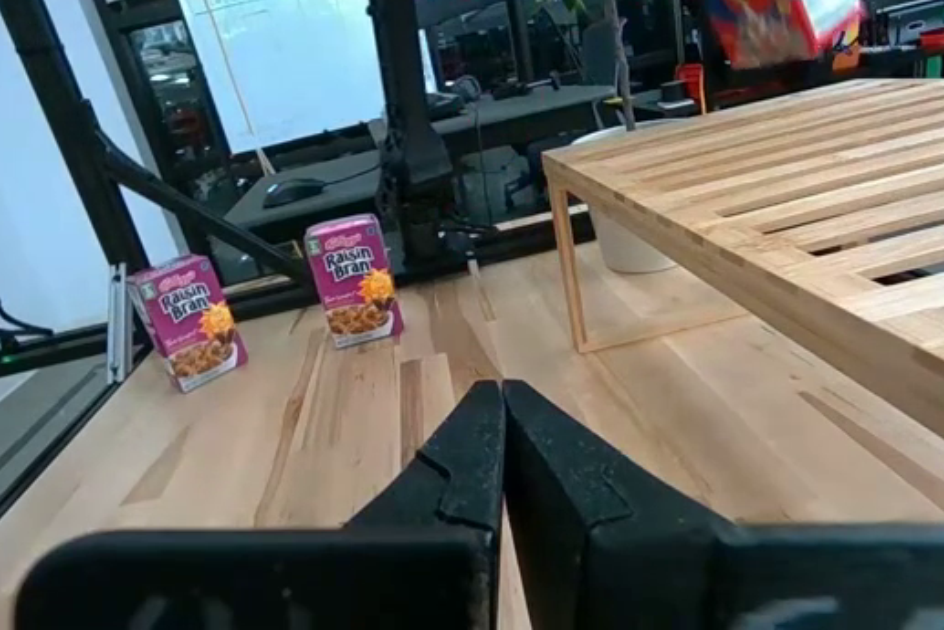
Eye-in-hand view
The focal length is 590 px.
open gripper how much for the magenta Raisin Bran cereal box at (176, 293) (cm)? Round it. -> About 8 cm
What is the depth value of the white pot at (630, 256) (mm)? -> About 632 mm
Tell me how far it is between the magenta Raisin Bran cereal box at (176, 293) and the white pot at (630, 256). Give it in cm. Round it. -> About 47 cm
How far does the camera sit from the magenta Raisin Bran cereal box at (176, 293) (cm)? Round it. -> About 59 cm
